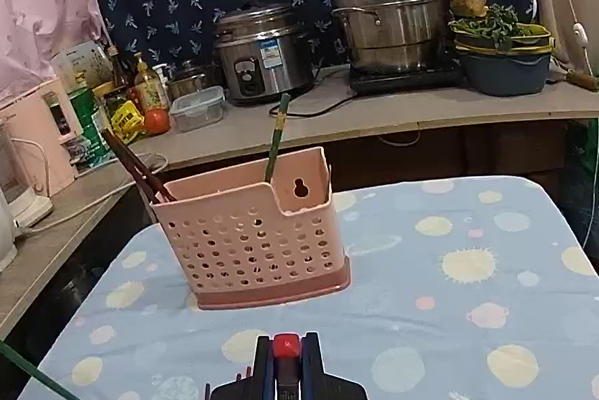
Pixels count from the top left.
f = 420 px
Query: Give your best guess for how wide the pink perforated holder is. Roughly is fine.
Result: about 18 centimetres
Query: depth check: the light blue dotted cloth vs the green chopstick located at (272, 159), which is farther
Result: the green chopstick
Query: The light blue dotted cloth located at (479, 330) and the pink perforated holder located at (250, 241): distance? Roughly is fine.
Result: about 25 centimetres
